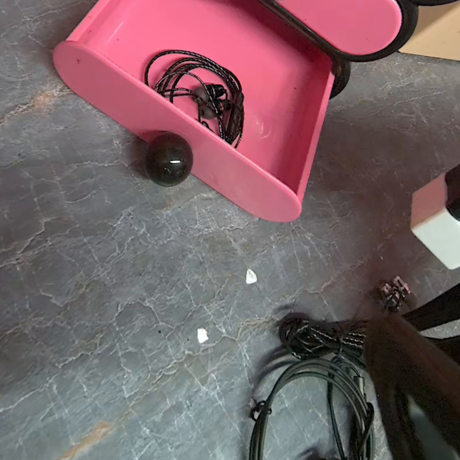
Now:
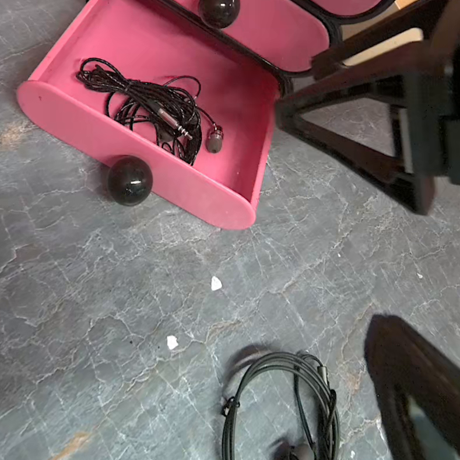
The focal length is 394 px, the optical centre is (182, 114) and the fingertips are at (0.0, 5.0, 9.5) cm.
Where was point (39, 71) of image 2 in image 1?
[79, 31]
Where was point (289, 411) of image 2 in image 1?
[320, 420]
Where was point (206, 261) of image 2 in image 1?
[241, 252]
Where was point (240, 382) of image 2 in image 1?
[273, 385]
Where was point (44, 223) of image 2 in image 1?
[74, 195]
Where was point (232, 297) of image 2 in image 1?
[267, 293]
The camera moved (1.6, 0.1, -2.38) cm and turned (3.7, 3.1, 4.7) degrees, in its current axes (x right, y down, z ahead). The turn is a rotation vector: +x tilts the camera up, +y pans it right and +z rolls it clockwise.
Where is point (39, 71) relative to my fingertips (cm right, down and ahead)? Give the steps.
Same point in image 1: (79, 31)
Lens distortion: small
Without the rotation = (79, 31) rotated by (-3.7, -3.1, -4.7) degrees = (52, 66)
Parallax in x = 52 - 39 = 13 px
Pixels from centre = 52 - 182 = -130 px
Depth = (focal length * move right - pixels from centre * move ahead) / parallax = (394 * 1.6 - (-130) * (-2.38)) / 13 = (630.4 - 309.4) / 13 = 321 / 13 = 24.7 cm
Right of the camera = (x - centre x) * depth / focal length = (39 - 182) * 24.7 / 394 = -9.0 cm
Down from the camera = (y - centre y) * depth / focal length = (71 - 114) * 24.7 / 394 = -2.7 cm
From the fingertips = (right, down, depth) - fingertips = (-9.0, -2.7, 24.7) - (0.0, 5.0, 9.5) = (-9.0, -7.7, 15.2) cm
Between the fingers? no
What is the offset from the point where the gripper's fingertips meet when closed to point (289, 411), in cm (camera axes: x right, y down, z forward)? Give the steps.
Same point in image 1: (320, 420)
Lens distortion: small
Without the rotation = (320, 420) rotated by (-3.7, -3.1, -4.7) degrees = (329, 444)
Parallax in x = 329 - 289 = 40 px
Pixels from centre = 329 - 182 = 147 px
Depth = (focal length * move right - pixels from centre * move ahead) / parallax = (394 * 1.6 - 147 * (-2.38)) / 40 = (630.4 - (-349.86)) / 40 = 980.26 / 40 = 24.5 cm
Right of the camera ≈ 6.7 cm
Down from the camera ≈ 17.3 cm
From the fingertips = (right, down, depth) - fingertips = (6.7, 17.3, 24.5) - (0.0, 5.0, 9.5) = (6.7, 12.3, 15.0) cm
Between the fingers? no
